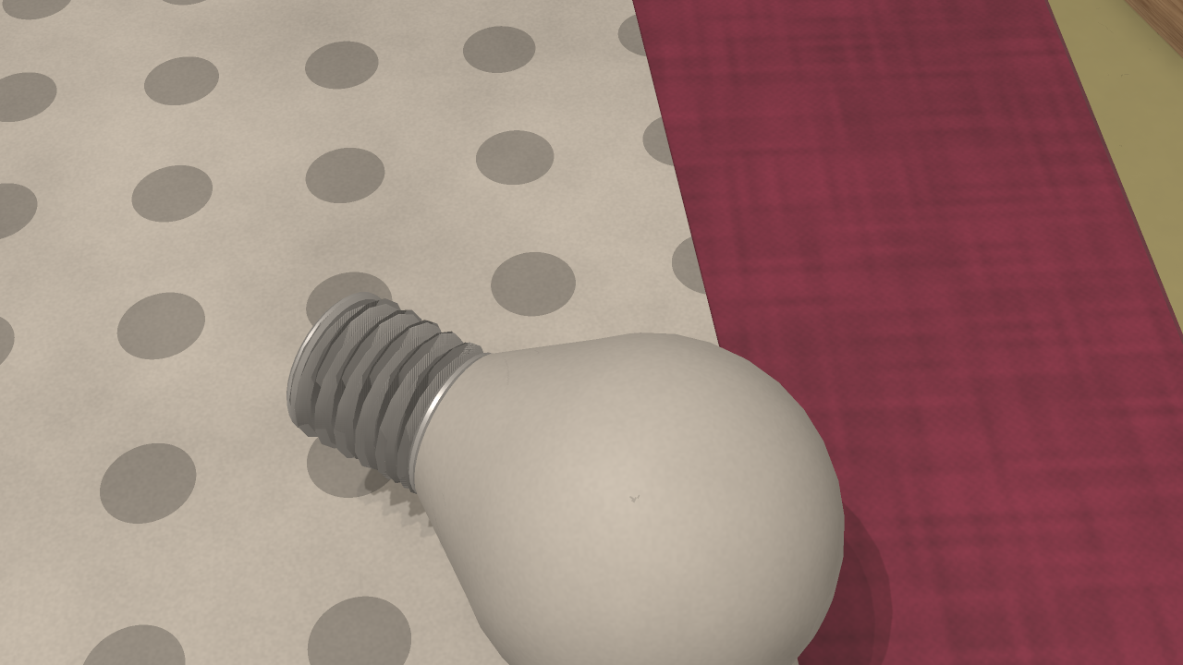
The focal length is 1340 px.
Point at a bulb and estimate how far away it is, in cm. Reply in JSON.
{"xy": [591, 485], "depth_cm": 17.3}
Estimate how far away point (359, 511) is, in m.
0.234
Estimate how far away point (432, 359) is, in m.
0.207
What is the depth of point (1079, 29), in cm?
172.9
